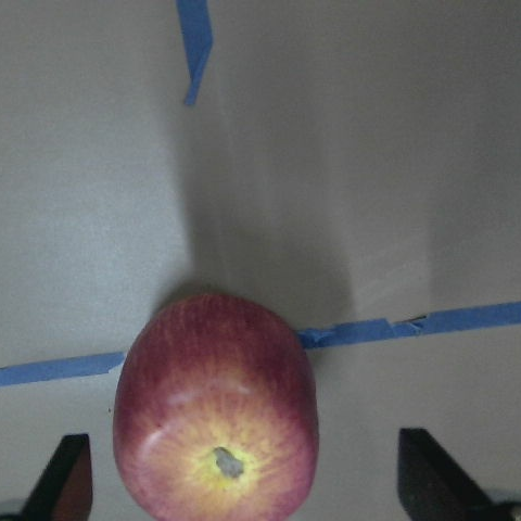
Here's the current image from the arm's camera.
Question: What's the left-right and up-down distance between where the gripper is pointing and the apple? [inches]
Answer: 0.3 inches to the left; 0.5 inches up

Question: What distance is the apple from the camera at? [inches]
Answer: 5.8 inches

